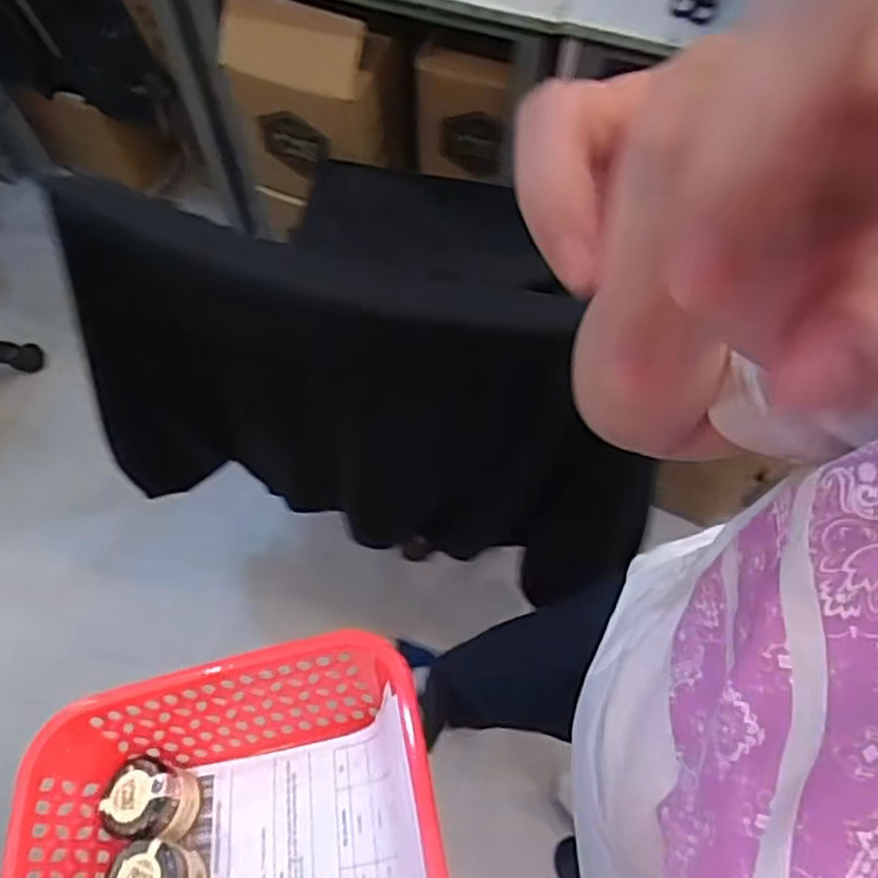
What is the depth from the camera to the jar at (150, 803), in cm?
43.5
